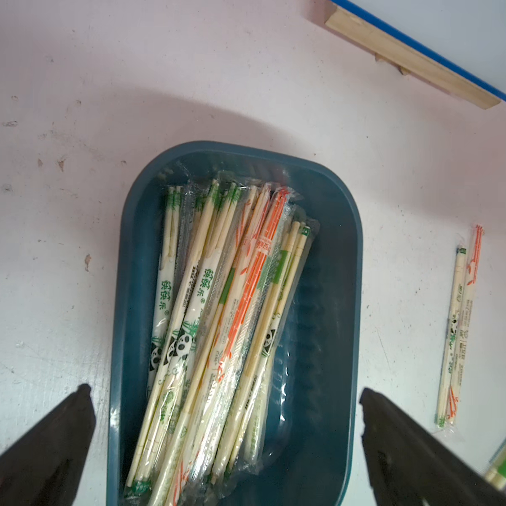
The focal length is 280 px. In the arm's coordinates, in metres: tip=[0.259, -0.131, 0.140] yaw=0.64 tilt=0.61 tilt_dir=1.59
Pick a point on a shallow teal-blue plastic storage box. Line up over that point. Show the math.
Shallow teal-blue plastic storage box: at (310, 418)
Spot straight below the gripper: (161, 326)
Offset right in the picture ≈ 0.123 m
Offset up in the picture ≈ -0.081 m
Picture right, in the arm's axes = (cos(yaw), sin(yaw)) = (cos(0.64), sin(0.64)) = (0.802, 0.597)
Picture up, in the arm's axes = (-sin(yaw), cos(yaw)) = (-0.597, 0.802)
Move = offset right × picture right + offset up × picture up = 0.123 × (0.802, 0.597) + (-0.081) × (-0.597, 0.802) = (0.147, 0.008) m
Goal = tip + move = (0.259, -0.131) + (0.147, 0.008) = (0.406, -0.123) m
Length of the move = √(0.147² + 0.008²) = 0.147 m
Lined up already (within 0.02 m)? 0.147 ≥ 0.02, so no
